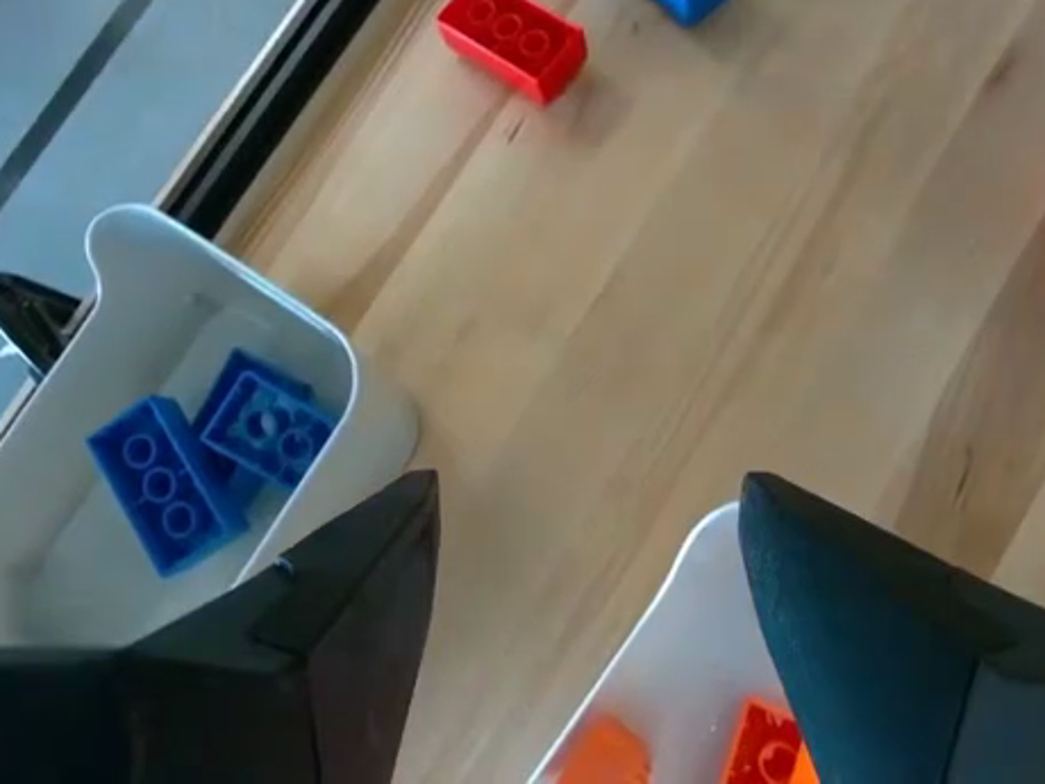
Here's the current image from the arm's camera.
Operator: Suppose the robot wants the blue block at (x=182, y=512) dead centre in its view. Should it rotate the camera left or right?
Robot: Left.
Operator: If the image centre were the origin and the x-axis pointed right, would the white bin at (x=26, y=571)'s x value be positive or negative?
Robot: Negative.
Operator: Pulling the white bin at (x=26, y=571) to centre it in the picture: is the trailing edge its left or right side?
Robot: Left.
